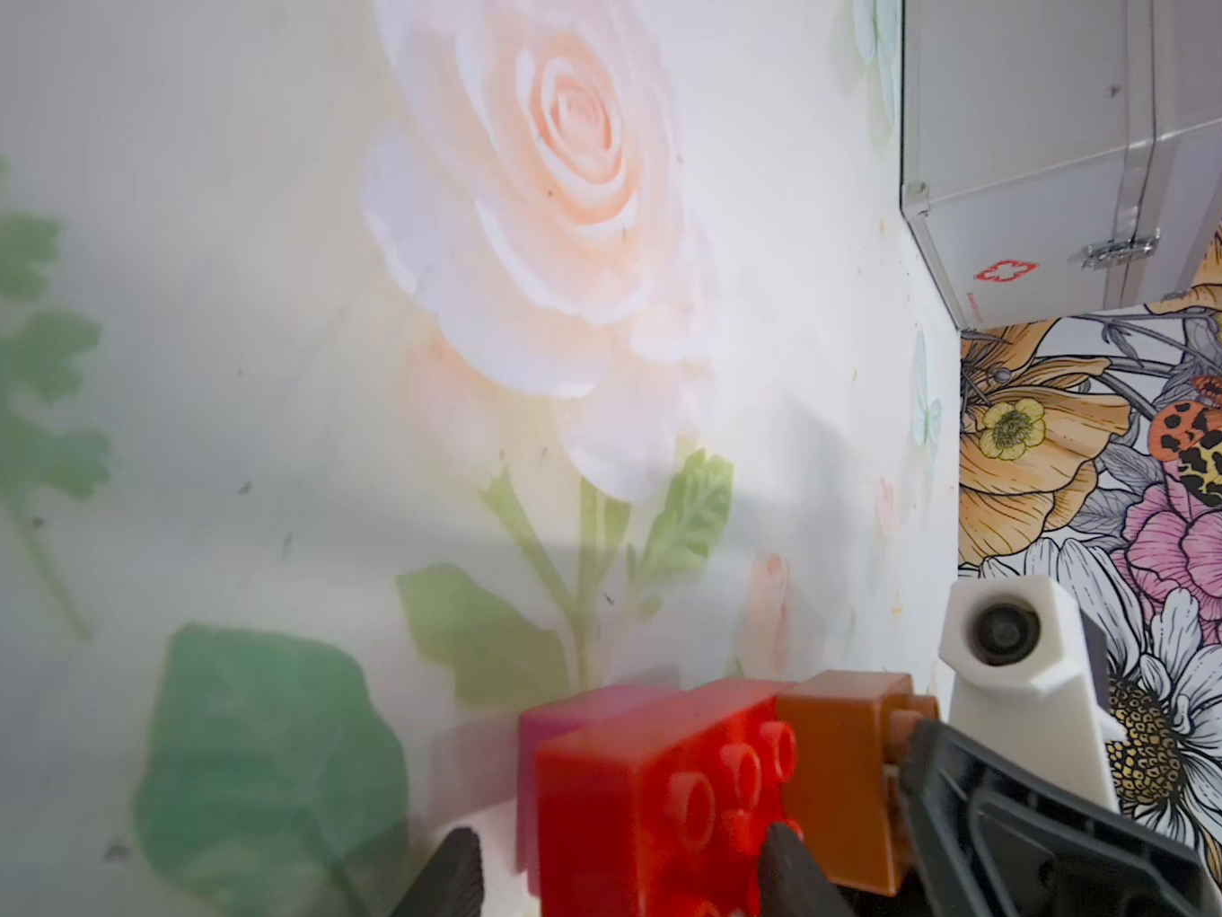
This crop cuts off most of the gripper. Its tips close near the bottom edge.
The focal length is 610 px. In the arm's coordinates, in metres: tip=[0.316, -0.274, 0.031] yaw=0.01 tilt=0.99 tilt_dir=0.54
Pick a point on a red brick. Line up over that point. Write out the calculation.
Red brick: at (640, 842)
Where the gripper would land: (625, 863)
Gap right in the picture ≈ -0.010 m, after correcting for the viewing angle (in raw pixels, the point is right of the landing spot)
Gap up in the picture ≈ 0.011 m
Picture right, in the arm's axes = (cos(yaw), sin(yaw)) = (cos(0.01), sin(0.01)) = (1.000, 0.010)
Picture up, in the arm's axes = (-sin(yaw), cos(yaw)) = (-0.010, 1.000)
Move = gap right * picture right + gap up * picture up = -0.010 * (1.000, 0.010) + 0.011 * (-0.010, 1.000) = (-0.010, 0.011) m
Target = tip + move = (0.316, -0.274) + (-0.010, 0.011) = (0.306, -0.263) m
Distance to move = sqrt((-0.010)^2 + 0.011^2) = 0.015 m
Lined up before the move (within 0.02 m)? 0.015 < 0.02, so yes
